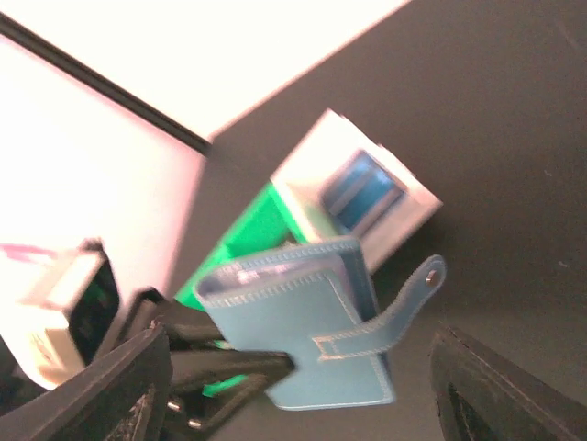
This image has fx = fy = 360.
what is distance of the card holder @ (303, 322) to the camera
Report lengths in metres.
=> ~0.163 m
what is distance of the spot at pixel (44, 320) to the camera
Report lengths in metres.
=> ~0.148 m
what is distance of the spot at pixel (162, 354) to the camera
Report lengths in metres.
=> ~0.091 m
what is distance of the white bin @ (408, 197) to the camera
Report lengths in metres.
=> ~0.347 m
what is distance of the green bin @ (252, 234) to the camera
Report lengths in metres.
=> ~0.510 m
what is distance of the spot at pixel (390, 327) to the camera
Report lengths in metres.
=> ~0.160 m
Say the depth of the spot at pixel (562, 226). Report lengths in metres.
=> ~0.284 m
